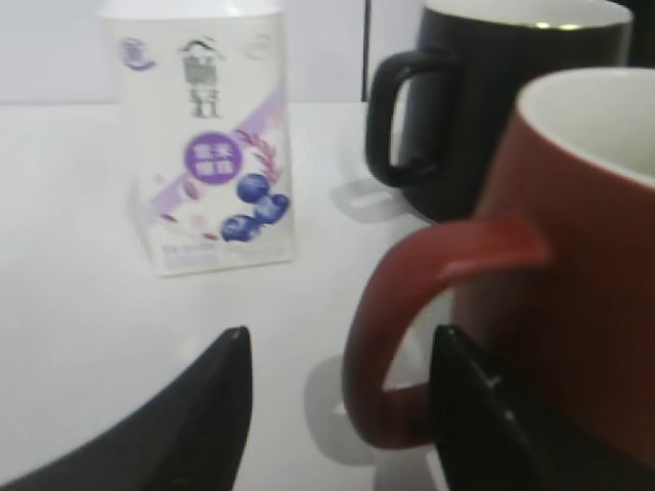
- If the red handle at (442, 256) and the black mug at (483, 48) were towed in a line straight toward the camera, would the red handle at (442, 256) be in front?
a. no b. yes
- b
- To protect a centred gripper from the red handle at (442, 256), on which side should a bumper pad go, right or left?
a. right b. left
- a
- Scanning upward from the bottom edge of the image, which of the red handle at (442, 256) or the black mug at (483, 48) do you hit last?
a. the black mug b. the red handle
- a
